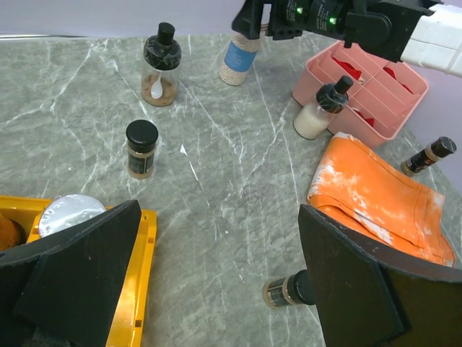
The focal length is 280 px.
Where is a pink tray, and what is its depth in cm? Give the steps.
Location: (382, 99)
Edge pixels: (306, 66), (408, 118)
Apparent span = sqrt((408 - 306)^2 + (118 - 66)^2) = 114 px
Physical span ≈ 24.9 cm
Distance from the camera = focal length * physical span / apparent span = 280 * 24.9 / 114 = 61.2 cm
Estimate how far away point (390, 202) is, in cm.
54.3
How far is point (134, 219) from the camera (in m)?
0.141
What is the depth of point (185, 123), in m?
0.525
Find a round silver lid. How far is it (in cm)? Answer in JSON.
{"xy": [74, 209], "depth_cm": 25.5}
